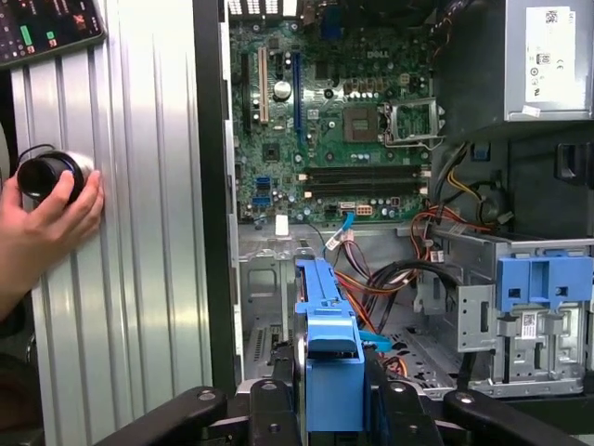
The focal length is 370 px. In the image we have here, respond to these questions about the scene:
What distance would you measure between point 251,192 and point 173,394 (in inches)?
11.28

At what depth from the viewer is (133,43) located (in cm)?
44.4

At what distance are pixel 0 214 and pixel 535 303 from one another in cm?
55.7

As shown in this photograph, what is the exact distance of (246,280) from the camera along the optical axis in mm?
473

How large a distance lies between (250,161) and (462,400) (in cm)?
38.0

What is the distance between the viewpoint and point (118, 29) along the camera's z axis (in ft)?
1.45

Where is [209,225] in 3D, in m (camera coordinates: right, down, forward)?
(-0.071, -0.002, 0.296)

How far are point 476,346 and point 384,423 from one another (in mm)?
275

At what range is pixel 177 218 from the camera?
464 millimetres

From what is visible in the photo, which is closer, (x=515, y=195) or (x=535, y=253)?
(x=535, y=253)

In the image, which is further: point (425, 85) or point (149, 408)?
point (149, 408)

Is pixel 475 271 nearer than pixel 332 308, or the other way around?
pixel 332 308

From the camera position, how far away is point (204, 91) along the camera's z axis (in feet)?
0.94

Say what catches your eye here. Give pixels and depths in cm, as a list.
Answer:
- disk (329, 353): 13.2 cm

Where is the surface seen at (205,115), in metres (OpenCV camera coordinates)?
(-0.072, -0.088, 0.289)

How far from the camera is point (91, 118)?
0.45 meters

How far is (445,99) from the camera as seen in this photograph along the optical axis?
423 mm

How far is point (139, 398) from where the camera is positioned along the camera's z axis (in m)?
0.48
